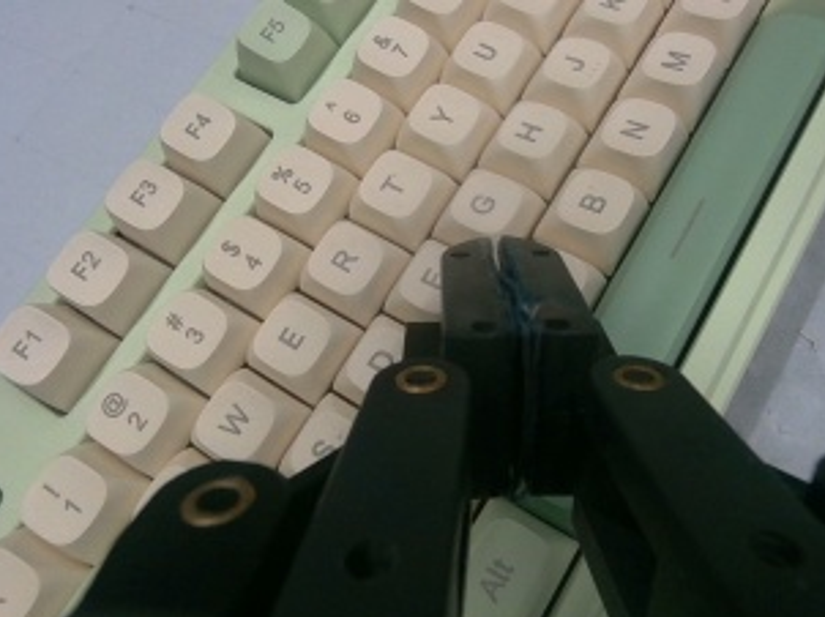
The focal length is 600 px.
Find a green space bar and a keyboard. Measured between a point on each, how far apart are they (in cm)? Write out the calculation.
Green space bar: at (659, 293), depth ~ 10.9 cm
Keyboard: at (632, 129), depth ~ 12.0 cm
Difference in the image plane ~ 3.4 cm
Depth difference = 12.0 - 10.9 = 1.1 cm
Straight-line distance = sqrt(difference in the image plane**2 + depth difference**2) = sqrt(3.4**2 + 1.1**2) = 3.6 cm
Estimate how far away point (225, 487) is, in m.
0.06
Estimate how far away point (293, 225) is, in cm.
12.4
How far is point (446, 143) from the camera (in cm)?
12.5
